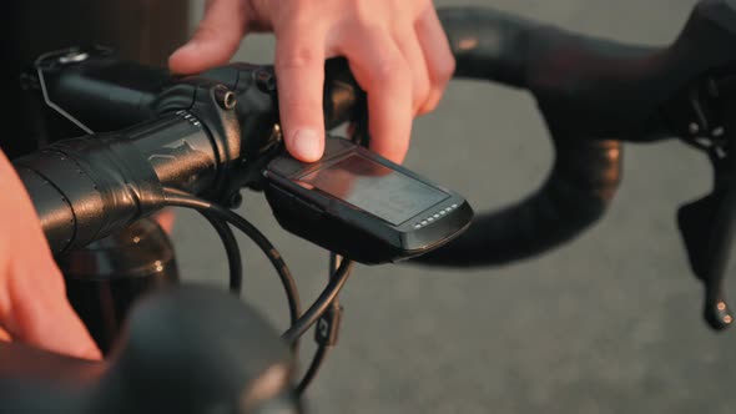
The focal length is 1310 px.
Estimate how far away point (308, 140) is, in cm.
56.1
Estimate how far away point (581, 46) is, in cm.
67.9
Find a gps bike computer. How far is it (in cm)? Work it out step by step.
Location: (362, 205)
Edges: (267, 182), (467, 225)
Apparent size = √((467 - 267)² + (225 - 182)²) = 205 px
True size ≈ 8.3 cm
Distance from the camera = focal length · true size / apparent size = 1310 · 8.3 / 205 = 53.0 cm
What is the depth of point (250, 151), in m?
0.570
